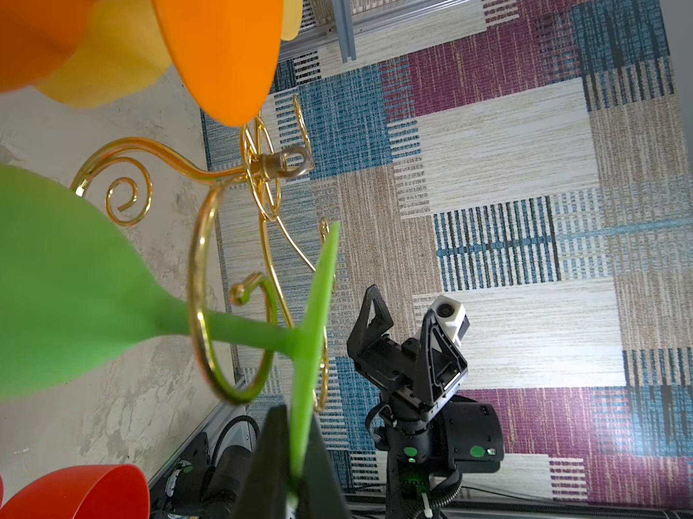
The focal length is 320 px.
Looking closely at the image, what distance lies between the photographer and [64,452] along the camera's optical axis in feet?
1.093

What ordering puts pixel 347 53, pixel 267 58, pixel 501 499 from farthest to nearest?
1. pixel 501 499
2. pixel 347 53
3. pixel 267 58

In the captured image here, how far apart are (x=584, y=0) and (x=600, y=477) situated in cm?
87.3

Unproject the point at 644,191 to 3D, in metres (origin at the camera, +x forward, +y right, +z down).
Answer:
(0.697, 0.537, -0.120)

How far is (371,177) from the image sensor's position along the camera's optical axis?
746 mm

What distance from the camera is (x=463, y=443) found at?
407 mm

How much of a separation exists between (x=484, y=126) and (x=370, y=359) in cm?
55.1

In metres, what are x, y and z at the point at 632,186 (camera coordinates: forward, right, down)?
(0.698, 0.519, -0.130)

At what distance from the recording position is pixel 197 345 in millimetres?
83

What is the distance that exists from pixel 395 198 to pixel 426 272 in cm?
16.7

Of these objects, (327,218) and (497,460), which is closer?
(497,460)

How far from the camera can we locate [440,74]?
71.5cm

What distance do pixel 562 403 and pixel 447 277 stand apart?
0.315 metres

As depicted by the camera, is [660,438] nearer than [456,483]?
No

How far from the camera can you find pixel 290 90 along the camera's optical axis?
748 mm

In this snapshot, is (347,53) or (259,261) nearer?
(347,53)

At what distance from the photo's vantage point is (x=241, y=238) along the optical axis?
2.600ft

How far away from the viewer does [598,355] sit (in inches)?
28.99

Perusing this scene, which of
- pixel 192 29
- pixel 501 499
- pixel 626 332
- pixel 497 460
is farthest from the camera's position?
pixel 501 499

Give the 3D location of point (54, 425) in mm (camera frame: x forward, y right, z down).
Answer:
(324, -329, 177)

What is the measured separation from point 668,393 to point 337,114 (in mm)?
818

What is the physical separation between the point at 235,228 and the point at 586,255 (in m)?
0.746

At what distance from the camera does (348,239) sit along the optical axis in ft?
2.503
